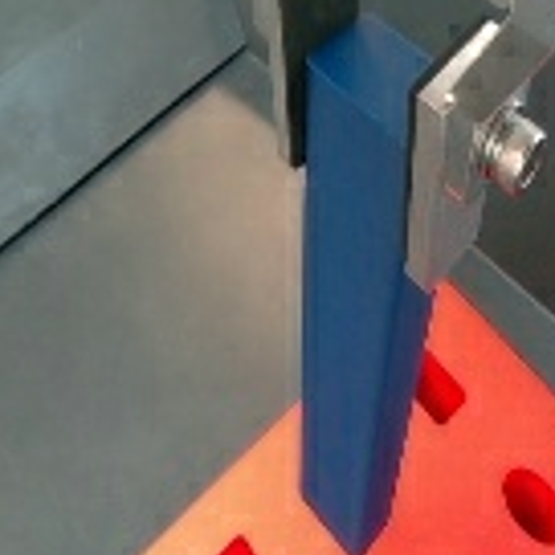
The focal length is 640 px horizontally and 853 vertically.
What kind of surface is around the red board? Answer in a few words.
A plain, smooth grey surface.
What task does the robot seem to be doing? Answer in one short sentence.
It seems to be picking up or placing a blue bar at a red board with holes.
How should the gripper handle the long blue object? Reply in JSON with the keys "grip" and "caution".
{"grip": "Hold it firmly between the two jaws, pressing on opposite sides.", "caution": "Keep it from tilting or slipping while it moves."}
what depth is the spot at (352, 373) at
[inches] Tell me briefly.
Depth: 6.9 inches.
